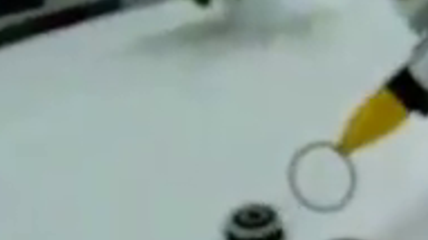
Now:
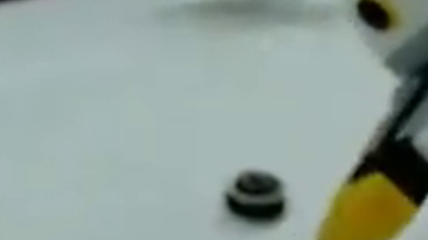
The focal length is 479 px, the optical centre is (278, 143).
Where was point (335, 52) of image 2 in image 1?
[309, 65]
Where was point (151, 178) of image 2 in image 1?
[149, 221]
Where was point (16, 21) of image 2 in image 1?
out of view
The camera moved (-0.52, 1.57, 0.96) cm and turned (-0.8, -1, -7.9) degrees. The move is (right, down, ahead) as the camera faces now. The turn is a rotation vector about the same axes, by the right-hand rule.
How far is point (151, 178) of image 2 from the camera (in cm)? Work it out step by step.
In image 1: (149, 221)
Lens distortion: too large to triangulate
Estimated depth ~ 36.2 cm
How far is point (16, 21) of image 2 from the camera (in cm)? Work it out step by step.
In image 1: out of view, so can't triangulate
Estimated depth ~ 84.1 cm
